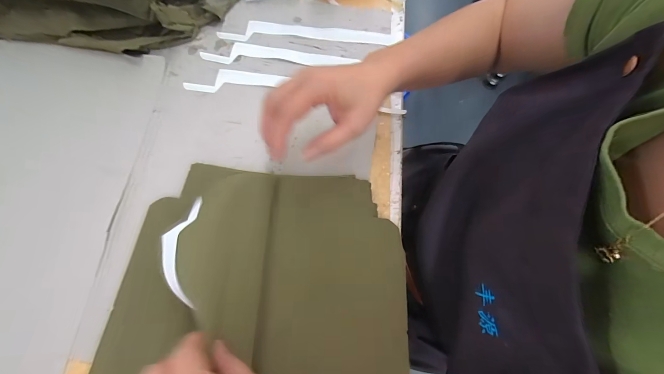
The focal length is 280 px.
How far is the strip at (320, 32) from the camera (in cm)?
44.5
